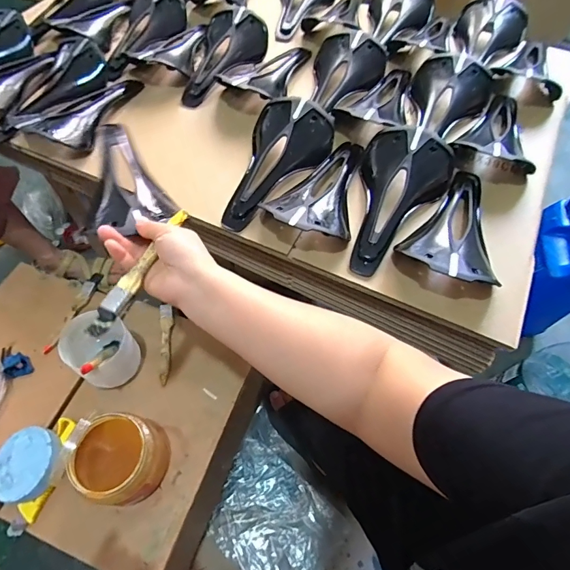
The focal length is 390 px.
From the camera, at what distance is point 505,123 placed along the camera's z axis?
638 millimetres

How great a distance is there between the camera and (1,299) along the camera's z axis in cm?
67.7

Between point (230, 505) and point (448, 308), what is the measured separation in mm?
571

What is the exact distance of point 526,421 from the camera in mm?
226

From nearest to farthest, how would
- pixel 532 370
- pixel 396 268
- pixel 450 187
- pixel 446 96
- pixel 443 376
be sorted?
pixel 443 376 → pixel 396 268 → pixel 450 187 → pixel 446 96 → pixel 532 370

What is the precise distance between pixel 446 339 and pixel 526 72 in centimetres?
48.1

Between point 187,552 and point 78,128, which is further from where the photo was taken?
point 187,552

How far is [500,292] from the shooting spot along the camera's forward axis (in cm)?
49.0

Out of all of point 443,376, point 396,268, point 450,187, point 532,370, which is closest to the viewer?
point 443,376

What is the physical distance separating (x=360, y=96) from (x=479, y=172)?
24.2 centimetres

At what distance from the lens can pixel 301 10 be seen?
802 millimetres

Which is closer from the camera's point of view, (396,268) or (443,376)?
(443,376)

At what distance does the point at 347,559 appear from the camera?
0.701m

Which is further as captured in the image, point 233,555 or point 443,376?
point 233,555

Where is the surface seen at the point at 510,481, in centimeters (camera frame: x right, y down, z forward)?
(13.1, 11.4, 22.8)

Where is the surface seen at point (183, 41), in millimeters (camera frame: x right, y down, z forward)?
(-196, -470, 748)

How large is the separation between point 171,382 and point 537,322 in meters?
0.800

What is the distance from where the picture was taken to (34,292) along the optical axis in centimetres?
69.2

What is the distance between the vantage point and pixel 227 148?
2.044ft

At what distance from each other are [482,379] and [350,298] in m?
0.502

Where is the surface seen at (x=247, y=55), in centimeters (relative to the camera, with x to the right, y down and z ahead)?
(-7.0, -42.7, 72.7)

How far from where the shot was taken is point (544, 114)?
0.683 meters

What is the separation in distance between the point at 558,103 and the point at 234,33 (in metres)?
0.589
